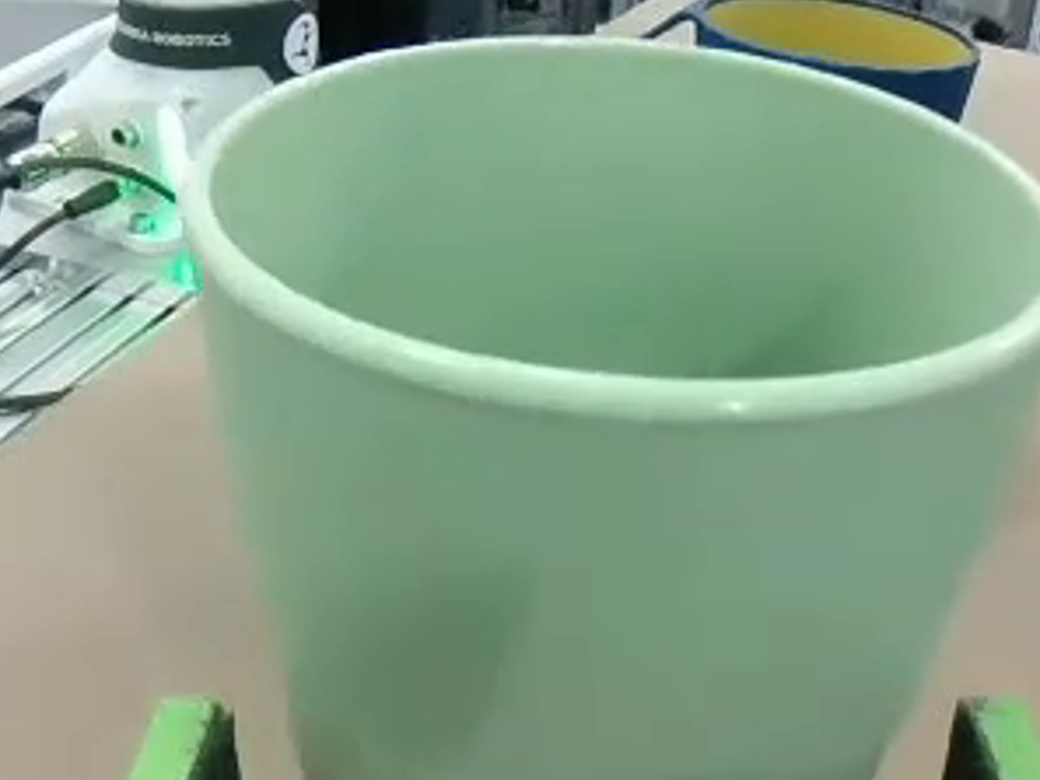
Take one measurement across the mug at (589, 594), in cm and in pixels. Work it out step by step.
True size: about 6.7 cm
Edges: (283, 647), (987, 527)
Apparent size = sqrt((987 - 283)^2 + (647 - 527)^2) = 714 px
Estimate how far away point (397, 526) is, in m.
0.097
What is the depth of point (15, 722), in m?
0.255
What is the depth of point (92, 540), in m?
0.309
